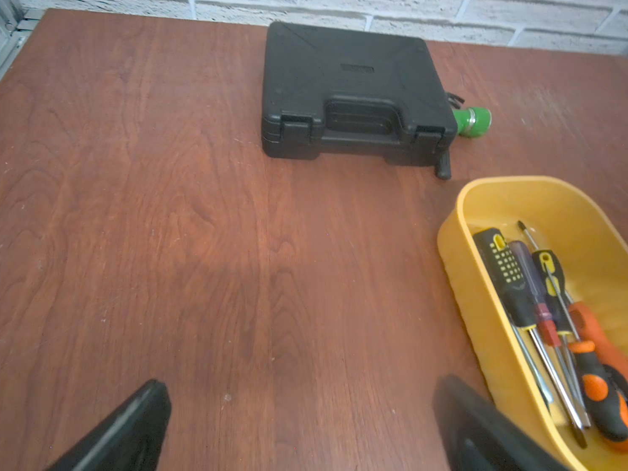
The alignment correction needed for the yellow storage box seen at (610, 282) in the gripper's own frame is 11.9 inches to the right and 3.4 inches down.
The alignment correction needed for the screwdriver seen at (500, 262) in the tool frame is 7.4 inches to the right and 2.5 inches down.
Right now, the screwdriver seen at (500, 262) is 10.1 inches from the gripper tips.
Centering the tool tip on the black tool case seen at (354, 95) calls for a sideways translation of 2.3 inches to the right.
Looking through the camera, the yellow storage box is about 11.0 inches away.
